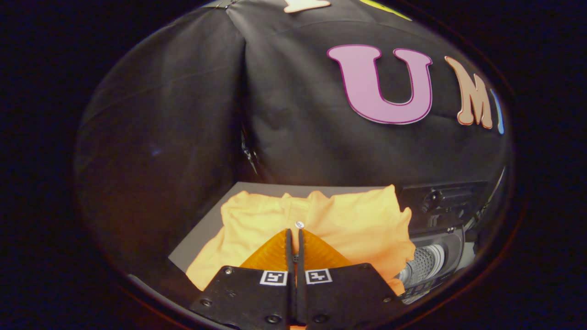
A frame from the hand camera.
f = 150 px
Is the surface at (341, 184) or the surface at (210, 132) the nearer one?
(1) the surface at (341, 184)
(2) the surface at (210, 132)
2
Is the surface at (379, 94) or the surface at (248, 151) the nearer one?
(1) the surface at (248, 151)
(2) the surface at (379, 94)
2
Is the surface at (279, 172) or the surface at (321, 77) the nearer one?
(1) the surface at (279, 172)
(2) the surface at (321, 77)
2
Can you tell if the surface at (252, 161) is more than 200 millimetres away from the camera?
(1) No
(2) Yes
2
